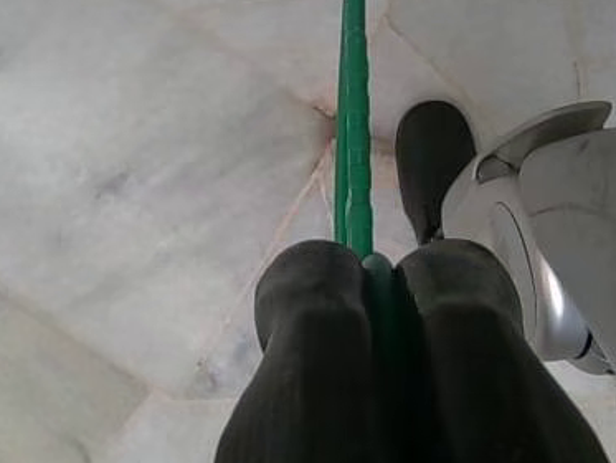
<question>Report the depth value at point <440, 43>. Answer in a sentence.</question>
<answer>The camera depth at point <440, 43> is 22.8 inches.</answer>
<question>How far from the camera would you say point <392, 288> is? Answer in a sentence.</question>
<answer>The range from the camera to point <392, 288> is 3.6 inches.</answer>
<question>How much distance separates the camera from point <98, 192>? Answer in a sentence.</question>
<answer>Point <98, 192> has a depth from the camera of 25.0 inches.</answer>
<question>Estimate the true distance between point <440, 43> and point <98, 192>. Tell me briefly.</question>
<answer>Straight-line distance, point <440, 43> to point <98, 192>: 13.4 inches.</answer>
